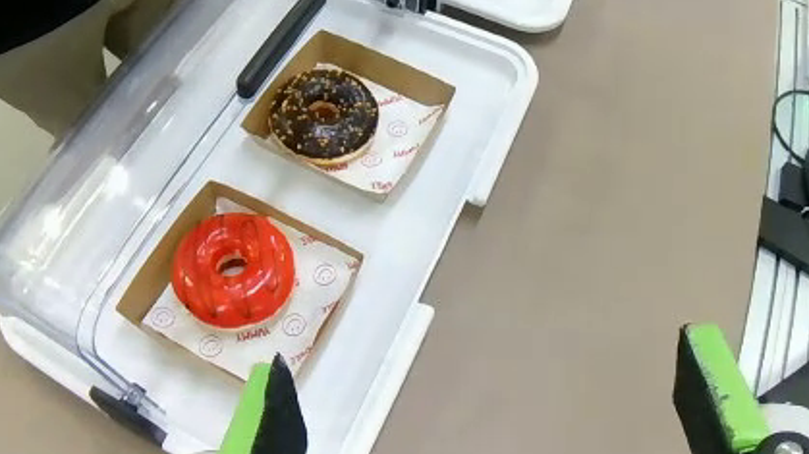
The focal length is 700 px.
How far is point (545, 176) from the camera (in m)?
0.606
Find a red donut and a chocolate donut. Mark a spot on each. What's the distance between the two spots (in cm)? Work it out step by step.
Red donut: at (234, 267), depth ≈ 52.5 cm
Chocolate donut: at (323, 114), depth ≈ 58.7 cm
Offset in the image plane ≈ 13.6 cm
Depth offset = 58.7 - 52.5 = 6.2 cm
Distance = √(offset in the image plane² + depth offset²) = √(13.6² + 6.2²) = 14.9 cm
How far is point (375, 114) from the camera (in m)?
0.592
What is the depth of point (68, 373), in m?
0.446
